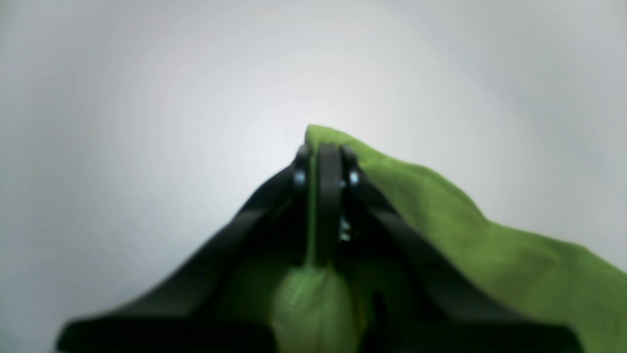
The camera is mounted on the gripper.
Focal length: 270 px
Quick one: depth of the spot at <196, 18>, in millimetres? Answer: Roughly 158 mm.
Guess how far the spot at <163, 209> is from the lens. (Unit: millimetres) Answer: Roughly 146 mm.
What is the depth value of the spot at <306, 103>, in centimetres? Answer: Roughly 16.0 cm.
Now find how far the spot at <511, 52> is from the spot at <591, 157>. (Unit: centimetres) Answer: Roughly 8.5 cm.
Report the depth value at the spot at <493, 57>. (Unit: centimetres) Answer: Roughly 16.9 cm.
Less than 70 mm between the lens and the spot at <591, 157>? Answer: No.
